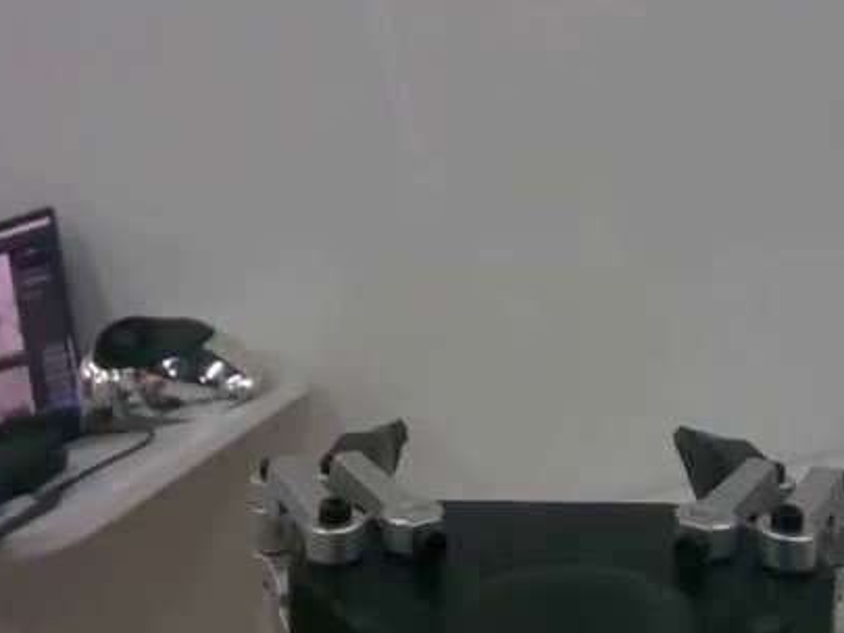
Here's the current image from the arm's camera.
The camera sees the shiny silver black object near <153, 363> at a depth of 0.70 m.
